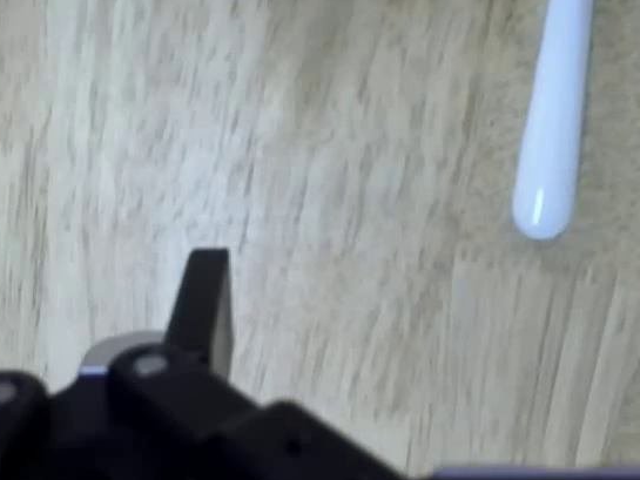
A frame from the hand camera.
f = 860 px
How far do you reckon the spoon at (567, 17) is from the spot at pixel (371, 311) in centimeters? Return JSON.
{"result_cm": 8.8}
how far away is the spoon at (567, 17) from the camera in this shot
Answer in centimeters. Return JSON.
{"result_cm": 17.5}
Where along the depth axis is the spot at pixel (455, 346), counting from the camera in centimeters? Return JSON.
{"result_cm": 22.5}
